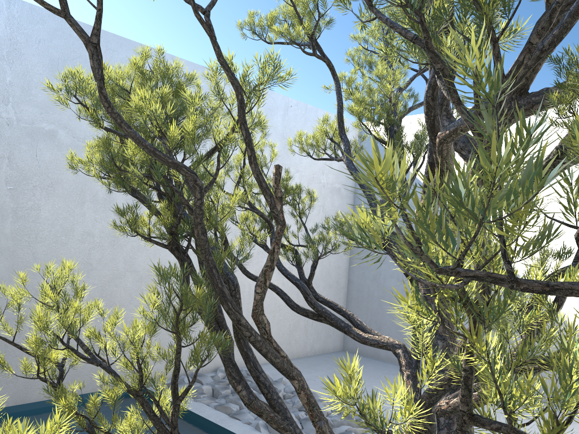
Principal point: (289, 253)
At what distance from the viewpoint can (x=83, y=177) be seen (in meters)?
3.71

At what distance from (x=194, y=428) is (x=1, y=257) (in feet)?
5.69

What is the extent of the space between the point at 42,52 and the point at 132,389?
3185 millimetres

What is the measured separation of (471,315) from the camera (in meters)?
0.43

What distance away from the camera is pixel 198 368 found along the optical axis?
1048 mm

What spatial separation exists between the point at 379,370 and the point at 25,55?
13.6 ft

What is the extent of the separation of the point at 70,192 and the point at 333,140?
7.89 feet

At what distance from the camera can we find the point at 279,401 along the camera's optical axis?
1.37m

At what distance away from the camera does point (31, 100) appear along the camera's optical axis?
11.2 ft

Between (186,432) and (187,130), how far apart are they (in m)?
2.79

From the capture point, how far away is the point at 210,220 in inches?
56.4

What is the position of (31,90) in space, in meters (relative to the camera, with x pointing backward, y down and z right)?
(-3.42, -1.11, -1.76)

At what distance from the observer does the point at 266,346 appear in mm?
1075

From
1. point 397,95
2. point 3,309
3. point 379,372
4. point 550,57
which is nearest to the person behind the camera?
point 550,57

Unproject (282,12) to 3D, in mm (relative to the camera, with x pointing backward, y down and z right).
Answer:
(-2045, -987, -27)

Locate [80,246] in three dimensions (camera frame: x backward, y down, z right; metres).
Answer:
(-3.73, -0.05, -1.56)

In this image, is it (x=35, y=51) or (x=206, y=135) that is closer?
(x=206, y=135)

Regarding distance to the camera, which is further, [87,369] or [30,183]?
[87,369]

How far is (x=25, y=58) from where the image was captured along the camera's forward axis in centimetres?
338

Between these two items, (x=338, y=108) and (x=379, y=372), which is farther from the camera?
(x=379, y=372)

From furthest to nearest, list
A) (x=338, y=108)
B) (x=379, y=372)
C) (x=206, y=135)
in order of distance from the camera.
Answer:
1. (x=379, y=372)
2. (x=338, y=108)
3. (x=206, y=135)

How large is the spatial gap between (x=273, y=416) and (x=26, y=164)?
2913 millimetres

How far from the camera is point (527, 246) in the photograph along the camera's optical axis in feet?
1.39
